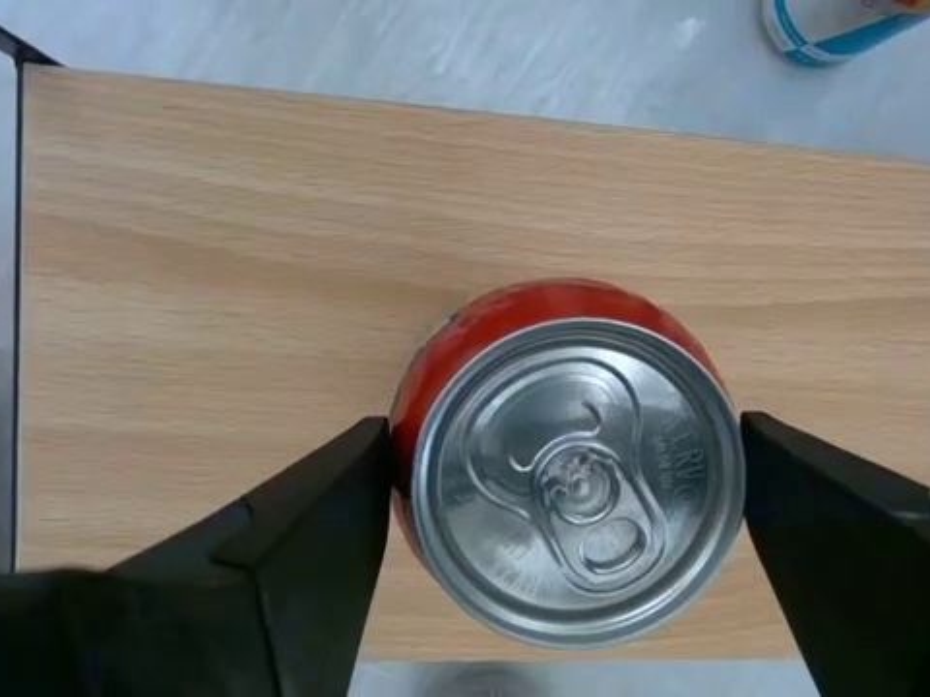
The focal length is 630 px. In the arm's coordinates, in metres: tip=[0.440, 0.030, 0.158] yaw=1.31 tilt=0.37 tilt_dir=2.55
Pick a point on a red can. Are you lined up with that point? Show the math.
Red can: at (574, 475)
Going straight down, the gripper lands at: (564, 455)
Offset right in the picture ≈ 0.000 m
Offset up in the picture ≈ -0.002 m
Picture right, in the arm's axes = (cos(yaw), sin(yaw)) = (cos(1.31), sin(1.31)) = (0.258, 0.966)
Picture up, in the arm's axes = (-sin(yaw), cos(yaw)) = (-0.966, 0.258)
Move = offset right * picture right + offset up * picture up = 0.000 * (0.258, 0.966) + (-0.002) * (-0.966, 0.258) = (0.002, -0.001) m
Target = tip + move = (0.440, 0.030) + (0.002, -0.001) = (0.442, 0.029) m
Length of the move = sqrt(0.002^2 + (-0.001)^2) = 0.002 m
Lined up (within 0.02 m)? 0.002 < 0.02, so yes
